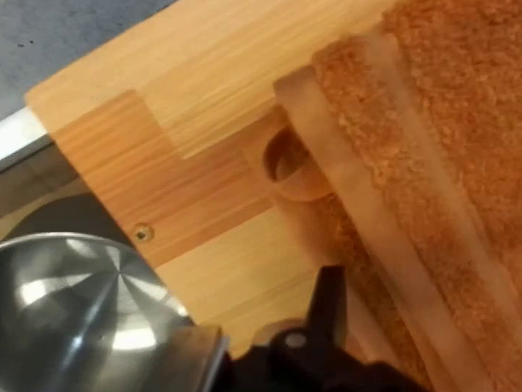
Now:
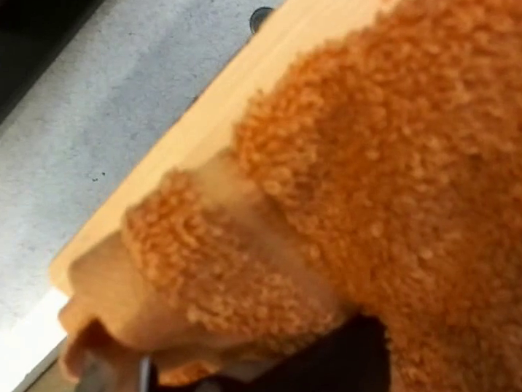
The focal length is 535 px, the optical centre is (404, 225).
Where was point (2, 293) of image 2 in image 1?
out of view
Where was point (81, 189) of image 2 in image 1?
[3, 50]
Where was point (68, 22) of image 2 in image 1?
out of view
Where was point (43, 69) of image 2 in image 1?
out of view
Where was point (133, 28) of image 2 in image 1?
out of view
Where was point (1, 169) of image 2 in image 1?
out of view
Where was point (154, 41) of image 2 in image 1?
out of view
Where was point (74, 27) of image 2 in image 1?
out of view
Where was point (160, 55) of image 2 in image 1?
out of view
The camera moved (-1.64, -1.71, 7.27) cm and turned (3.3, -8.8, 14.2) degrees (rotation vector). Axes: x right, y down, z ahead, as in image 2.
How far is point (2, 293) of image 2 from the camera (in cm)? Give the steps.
Match in image 1: out of view, so can't triangulate
Depth by eye: about 77.4 cm
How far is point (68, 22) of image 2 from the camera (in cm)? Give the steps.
Match in image 1: out of view, so can't triangulate
Depth by eye: about 62.6 cm
